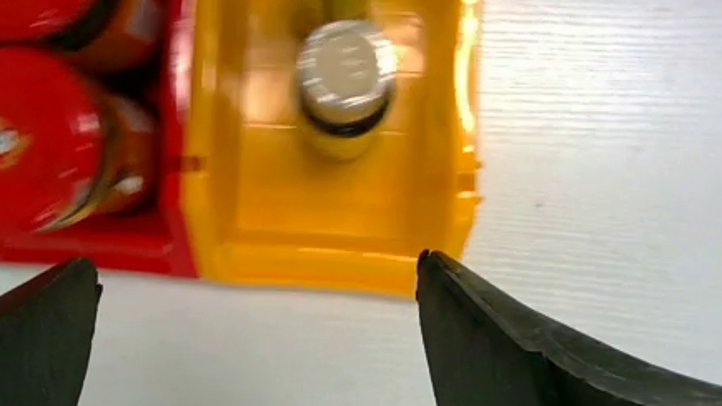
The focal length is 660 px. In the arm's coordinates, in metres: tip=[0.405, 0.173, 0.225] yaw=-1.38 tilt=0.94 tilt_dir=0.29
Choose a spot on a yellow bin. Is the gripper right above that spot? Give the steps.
Yellow bin: at (281, 215)
Spot straight below the gripper: (314, 244)
Offset right in the picture ≈ -0.020 m
Offset up in the picture ≈ 0.014 m
Picture right, in the arm's axes = (cos(yaw), sin(yaw)) = (cos(-1.38), sin(-1.38)) = (0.190, -0.982)
Picture up, in the arm's axes = (-sin(yaw), cos(yaw)) = (0.982, 0.190)
Move = offset right · picture right + offset up · picture up = -0.020 · (0.190, -0.982) + 0.014 · (0.982, 0.190) = (0.010, 0.022) m
Goal = tip + move = (0.405, 0.173) + (0.010, 0.022) = (0.415, 0.195) m
Distance to move = √(0.010² + 0.022²) = 0.024 m
Lined up (within 0.02 m)? 0.024 ≥ 0.02, so no
